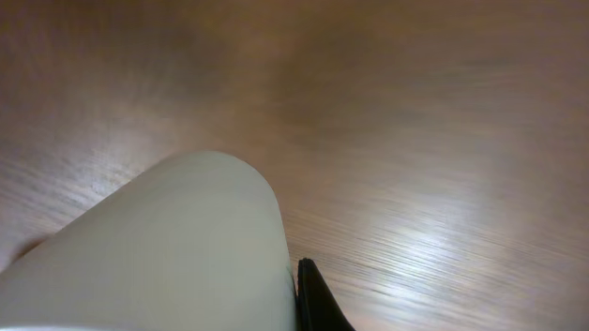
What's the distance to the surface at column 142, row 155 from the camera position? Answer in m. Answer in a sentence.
The camera sees the surface at column 142, row 155 at a depth of 0.178 m.
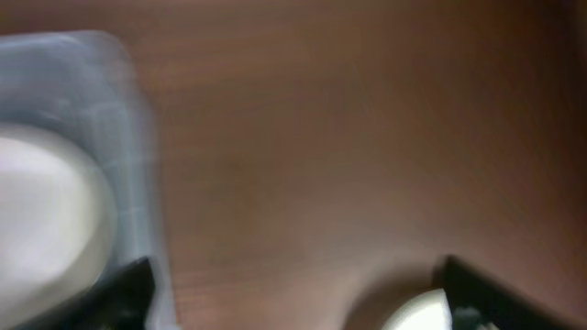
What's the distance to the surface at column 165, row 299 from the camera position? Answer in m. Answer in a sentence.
The camera sees the surface at column 165, row 299 at a depth of 0.356 m.
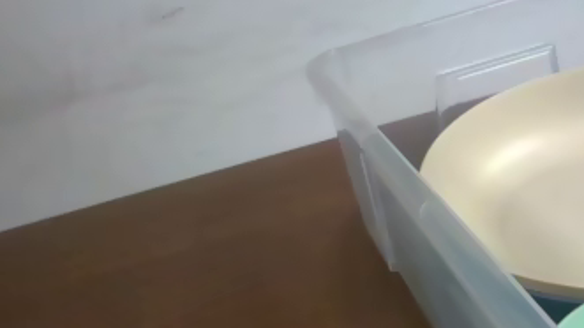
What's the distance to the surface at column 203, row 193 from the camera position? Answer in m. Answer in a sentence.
The camera sees the surface at column 203, row 193 at a depth of 0.588 m.
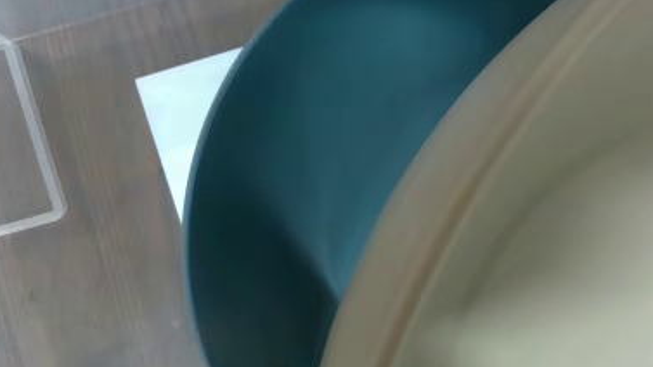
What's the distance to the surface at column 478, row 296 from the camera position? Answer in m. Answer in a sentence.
The camera sees the surface at column 478, row 296 at a depth of 0.105 m.
